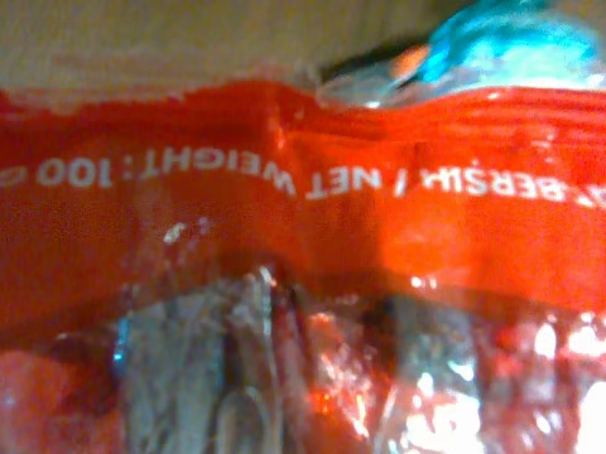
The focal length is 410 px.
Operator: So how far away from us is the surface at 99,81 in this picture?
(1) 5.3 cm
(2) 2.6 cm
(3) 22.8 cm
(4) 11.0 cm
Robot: 3
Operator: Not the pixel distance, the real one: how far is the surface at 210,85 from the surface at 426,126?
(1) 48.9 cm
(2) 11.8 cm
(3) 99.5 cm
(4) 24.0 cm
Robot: 2
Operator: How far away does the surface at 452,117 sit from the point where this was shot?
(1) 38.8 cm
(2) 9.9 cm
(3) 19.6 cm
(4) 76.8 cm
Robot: 3
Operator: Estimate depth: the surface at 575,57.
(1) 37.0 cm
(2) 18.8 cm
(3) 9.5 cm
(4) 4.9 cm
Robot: 2
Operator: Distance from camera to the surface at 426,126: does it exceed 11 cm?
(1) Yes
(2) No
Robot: 1
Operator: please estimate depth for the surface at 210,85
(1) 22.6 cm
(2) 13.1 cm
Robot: 1
